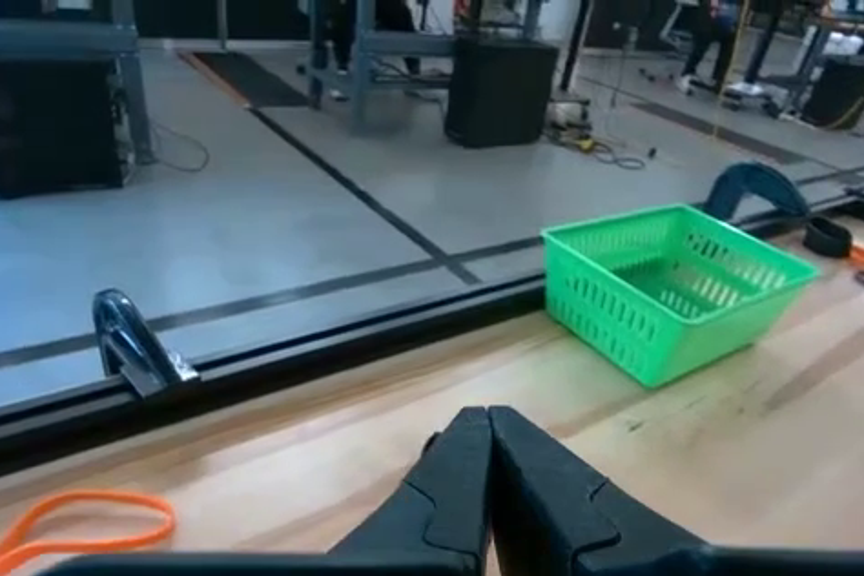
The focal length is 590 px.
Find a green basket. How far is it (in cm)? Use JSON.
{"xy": [671, 288], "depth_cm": 43.8}
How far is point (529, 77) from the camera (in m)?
3.464
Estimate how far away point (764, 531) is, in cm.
26.2
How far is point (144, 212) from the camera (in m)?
2.291
